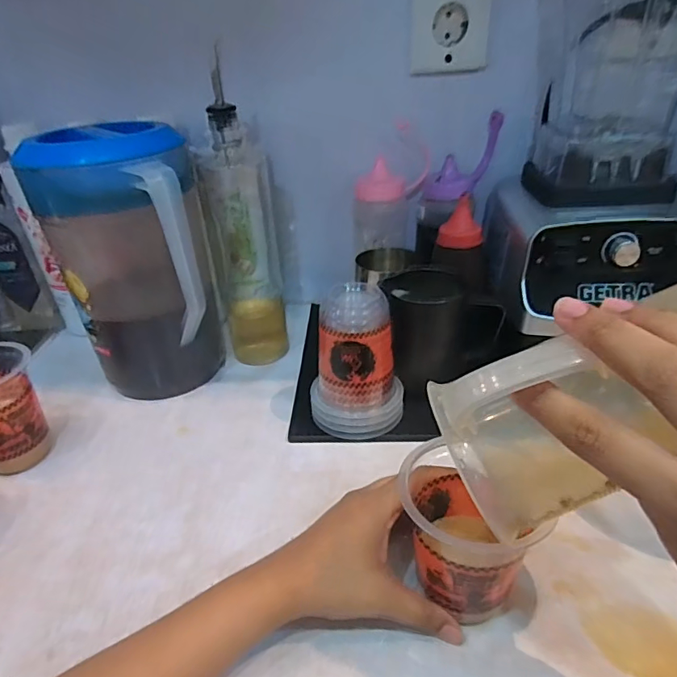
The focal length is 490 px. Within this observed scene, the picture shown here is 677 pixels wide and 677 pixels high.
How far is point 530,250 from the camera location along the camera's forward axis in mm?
483

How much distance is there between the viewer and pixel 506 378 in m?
0.20

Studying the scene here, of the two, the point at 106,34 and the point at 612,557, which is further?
the point at 106,34

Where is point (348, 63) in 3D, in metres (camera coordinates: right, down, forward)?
(0.011, -0.320, 0.614)

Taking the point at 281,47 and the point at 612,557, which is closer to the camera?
the point at 612,557

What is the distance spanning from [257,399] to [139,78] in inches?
16.65

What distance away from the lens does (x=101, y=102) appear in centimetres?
63.9

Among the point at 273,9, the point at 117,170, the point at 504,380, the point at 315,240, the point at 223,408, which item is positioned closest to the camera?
the point at 504,380

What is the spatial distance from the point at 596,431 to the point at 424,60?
54.0cm

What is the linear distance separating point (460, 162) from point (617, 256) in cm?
23.9

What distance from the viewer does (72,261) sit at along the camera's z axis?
486mm

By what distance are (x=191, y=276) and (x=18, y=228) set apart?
0.35 meters

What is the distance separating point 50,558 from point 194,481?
0.12m

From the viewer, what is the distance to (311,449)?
47.5 cm

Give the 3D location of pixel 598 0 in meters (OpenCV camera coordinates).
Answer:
(0.264, -0.341, 0.543)

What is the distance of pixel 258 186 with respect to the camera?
1.953 feet

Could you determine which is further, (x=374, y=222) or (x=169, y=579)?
(x=374, y=222)

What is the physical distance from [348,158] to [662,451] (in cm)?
56.0

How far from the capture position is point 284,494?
423 millimetres

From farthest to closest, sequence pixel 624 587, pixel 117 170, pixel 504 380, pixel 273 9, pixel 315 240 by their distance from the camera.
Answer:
pixel 315 240 → pixel 273 9 → pixel 117 170 → pixel 624 587 → pixel 504 380

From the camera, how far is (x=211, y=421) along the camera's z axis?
514 mm

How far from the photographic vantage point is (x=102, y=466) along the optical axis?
46.0 cm

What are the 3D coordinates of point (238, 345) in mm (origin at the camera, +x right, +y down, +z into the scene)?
(-123, 11, 604)
